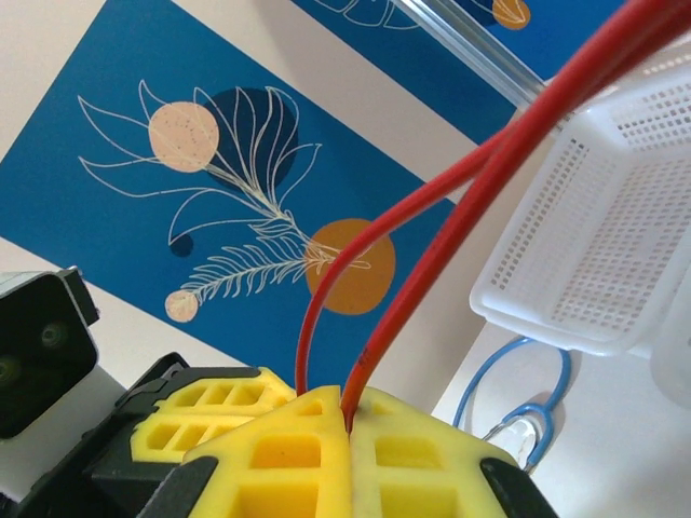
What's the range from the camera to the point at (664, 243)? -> 0.493 m.
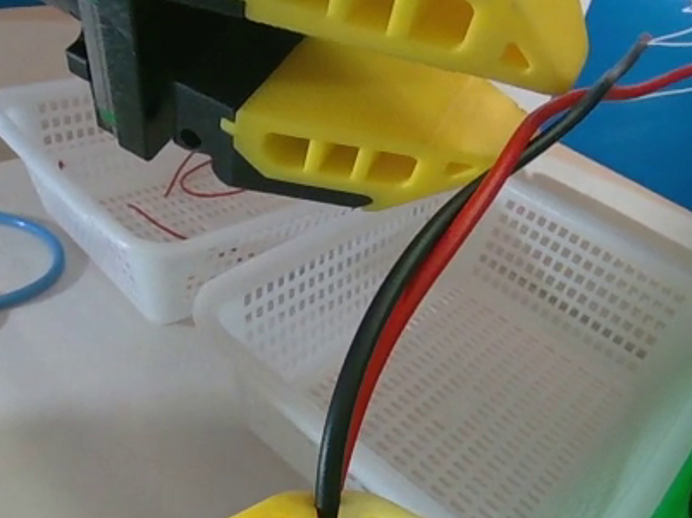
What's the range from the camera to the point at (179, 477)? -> 0.414 m.
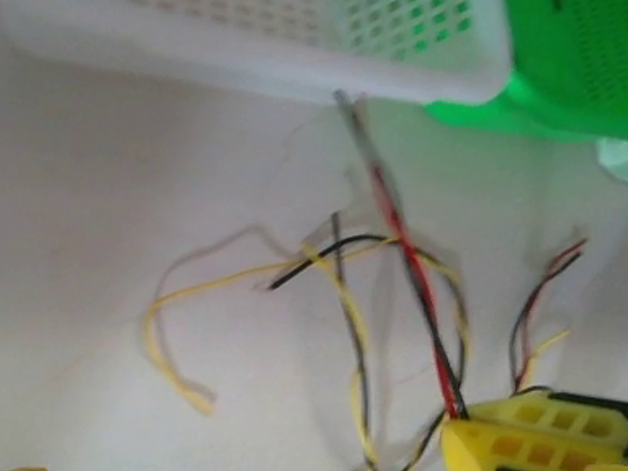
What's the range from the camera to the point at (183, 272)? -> 0.322 m.
